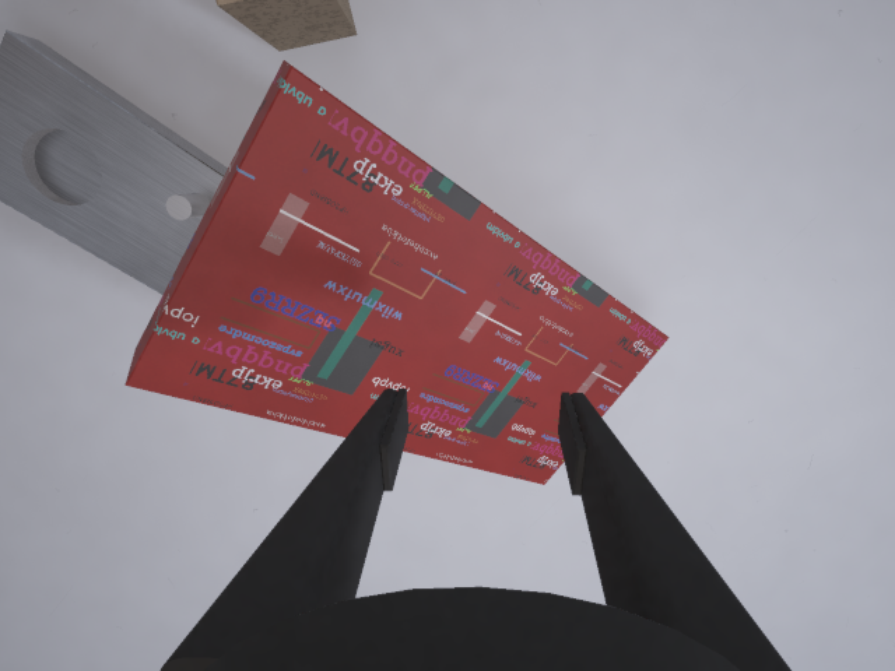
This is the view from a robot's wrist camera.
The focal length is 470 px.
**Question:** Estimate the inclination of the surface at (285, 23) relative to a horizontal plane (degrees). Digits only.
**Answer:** 90

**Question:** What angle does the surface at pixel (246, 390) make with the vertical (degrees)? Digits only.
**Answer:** 67

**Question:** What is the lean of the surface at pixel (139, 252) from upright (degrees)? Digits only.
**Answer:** 90

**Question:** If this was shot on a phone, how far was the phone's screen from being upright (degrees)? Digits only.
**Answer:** 70

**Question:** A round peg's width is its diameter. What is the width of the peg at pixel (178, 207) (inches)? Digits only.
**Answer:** 0.4

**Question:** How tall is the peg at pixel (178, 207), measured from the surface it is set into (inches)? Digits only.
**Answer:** 0.7

